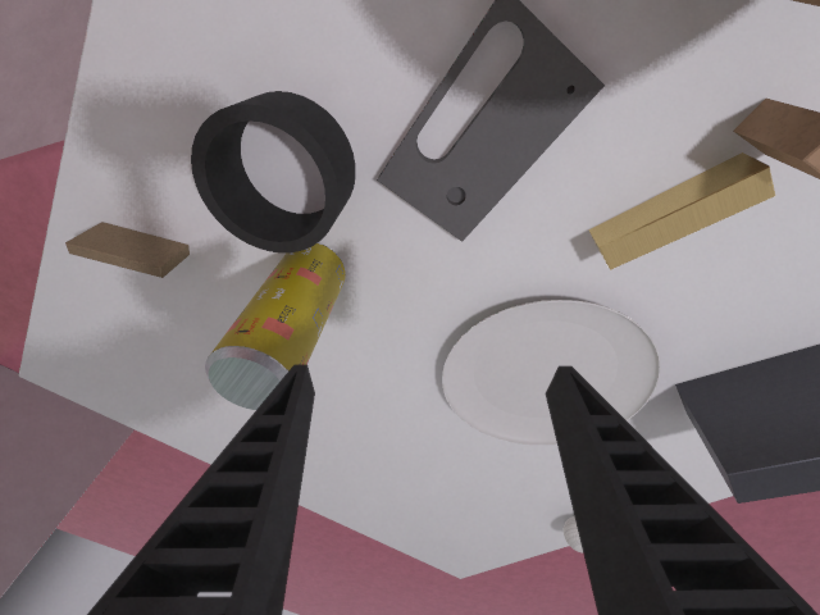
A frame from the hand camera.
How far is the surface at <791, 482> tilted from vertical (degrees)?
90
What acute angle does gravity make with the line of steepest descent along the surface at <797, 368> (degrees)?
0
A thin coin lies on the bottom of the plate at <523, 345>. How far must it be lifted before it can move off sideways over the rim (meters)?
0.013
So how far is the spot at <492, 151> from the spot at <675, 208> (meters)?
0.121
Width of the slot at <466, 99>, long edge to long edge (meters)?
0.024
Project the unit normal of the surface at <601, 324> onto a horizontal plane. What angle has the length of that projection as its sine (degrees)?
13
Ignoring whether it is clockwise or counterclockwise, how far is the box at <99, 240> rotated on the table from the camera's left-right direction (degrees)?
14
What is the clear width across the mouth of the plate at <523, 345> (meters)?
0.192
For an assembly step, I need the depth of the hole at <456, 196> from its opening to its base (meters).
0.006
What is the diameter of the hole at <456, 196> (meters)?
0.013
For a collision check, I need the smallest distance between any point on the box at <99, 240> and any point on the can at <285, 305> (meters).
0.085
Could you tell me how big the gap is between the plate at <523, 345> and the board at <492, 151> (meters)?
0.070
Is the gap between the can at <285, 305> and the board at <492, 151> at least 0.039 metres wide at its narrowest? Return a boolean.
True
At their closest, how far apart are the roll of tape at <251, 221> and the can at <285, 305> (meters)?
0.013
